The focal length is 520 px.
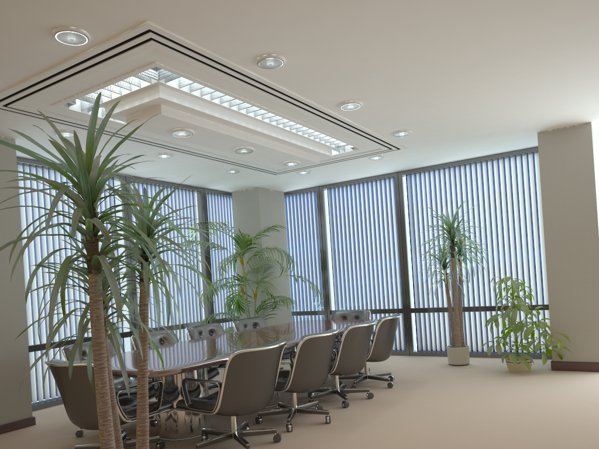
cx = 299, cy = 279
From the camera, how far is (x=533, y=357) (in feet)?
24.5

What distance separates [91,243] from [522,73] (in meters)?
4.18

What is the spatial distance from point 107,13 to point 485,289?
21.4 feet

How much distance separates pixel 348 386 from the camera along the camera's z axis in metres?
6.37

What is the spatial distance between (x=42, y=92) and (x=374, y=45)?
8.89 ft

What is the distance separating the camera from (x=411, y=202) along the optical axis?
8560 mm

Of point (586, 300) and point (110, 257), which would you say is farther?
point (586, 300)

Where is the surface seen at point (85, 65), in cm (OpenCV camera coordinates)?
(-158, -158, 380)

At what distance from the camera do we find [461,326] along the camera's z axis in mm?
7435

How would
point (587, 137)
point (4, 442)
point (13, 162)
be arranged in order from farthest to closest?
1. point (587, 137)
2. point (13, 162)
3. point (4, 442)

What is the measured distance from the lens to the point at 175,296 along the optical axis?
8284mm

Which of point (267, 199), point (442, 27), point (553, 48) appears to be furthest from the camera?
point (267, 199)

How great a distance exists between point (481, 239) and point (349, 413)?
4.15 metres

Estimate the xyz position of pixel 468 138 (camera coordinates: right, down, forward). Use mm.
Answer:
(2193, -1820, 6679)

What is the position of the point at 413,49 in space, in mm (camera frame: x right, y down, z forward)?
(865, -1749, 3920)

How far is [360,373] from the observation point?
21.9 feet

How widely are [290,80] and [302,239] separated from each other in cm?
545

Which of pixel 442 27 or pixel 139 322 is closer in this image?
pixel 139 322

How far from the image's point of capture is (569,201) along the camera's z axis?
6.41 meters

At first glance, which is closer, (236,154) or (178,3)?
(178,3)

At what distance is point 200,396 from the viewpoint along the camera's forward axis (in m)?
4.70

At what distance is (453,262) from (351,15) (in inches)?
179

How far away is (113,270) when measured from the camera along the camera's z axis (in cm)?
738
